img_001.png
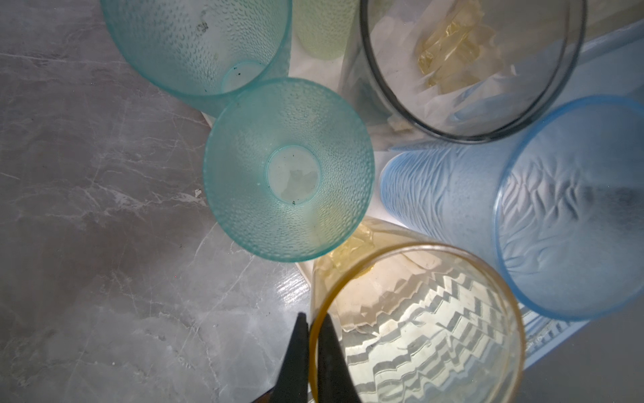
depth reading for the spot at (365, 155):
110 millimetres
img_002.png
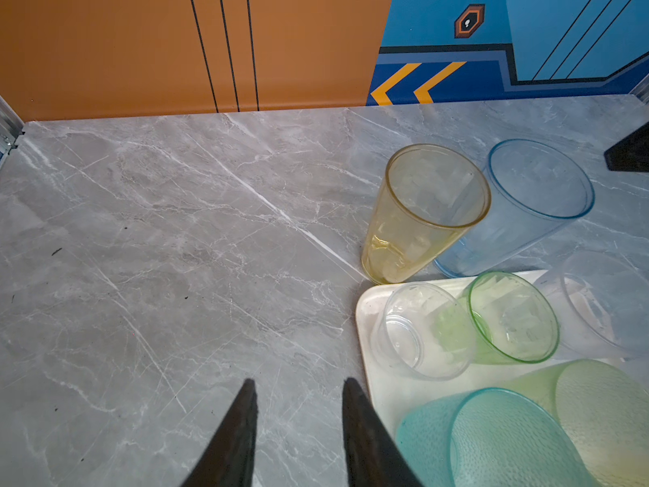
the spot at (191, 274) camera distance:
310 millimetres
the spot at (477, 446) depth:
169 millimetres
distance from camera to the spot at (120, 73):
391 millimetres
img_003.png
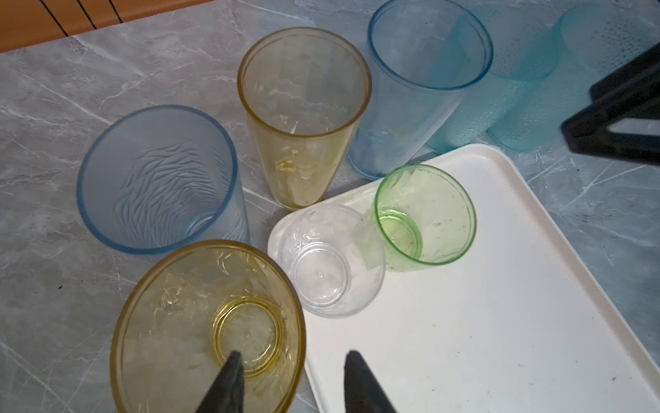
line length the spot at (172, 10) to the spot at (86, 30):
125 millimetres
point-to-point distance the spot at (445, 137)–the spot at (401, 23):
123 millimetres
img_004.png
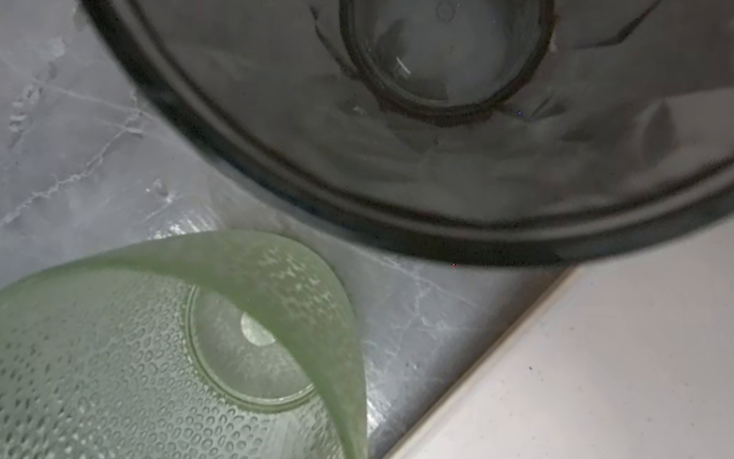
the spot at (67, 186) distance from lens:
201 millimetres
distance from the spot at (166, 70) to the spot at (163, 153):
149 millimetres
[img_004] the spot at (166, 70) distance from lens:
55 millimetres
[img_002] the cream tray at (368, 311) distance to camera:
312 millimetres
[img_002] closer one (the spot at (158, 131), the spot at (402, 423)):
the spot at (402, 423)
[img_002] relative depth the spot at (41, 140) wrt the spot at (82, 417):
142 millimetres
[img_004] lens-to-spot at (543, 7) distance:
179 millimetres
